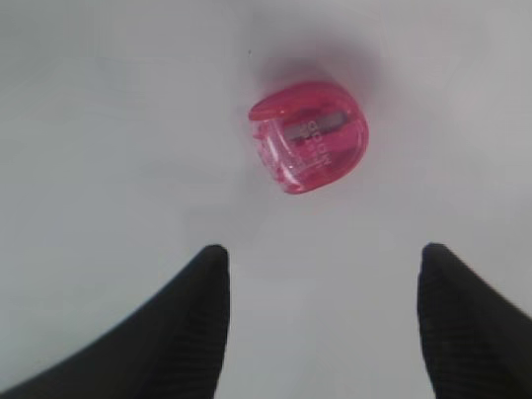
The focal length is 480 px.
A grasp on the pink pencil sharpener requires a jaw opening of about 3.9cm.
